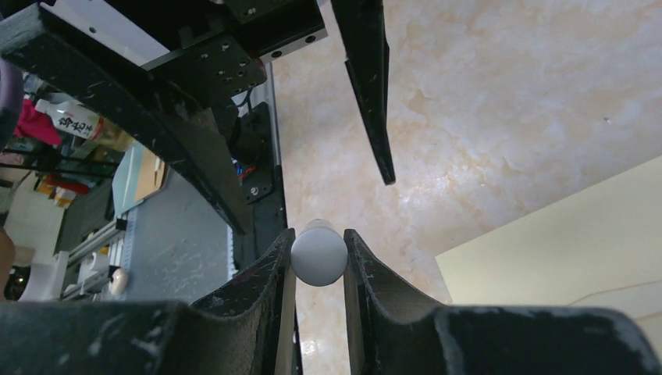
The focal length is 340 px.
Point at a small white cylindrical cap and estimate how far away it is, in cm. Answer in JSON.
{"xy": [318, 257], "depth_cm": 11.2}
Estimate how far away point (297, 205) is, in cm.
51.5
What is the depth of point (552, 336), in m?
0.032
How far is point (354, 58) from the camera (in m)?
0.130
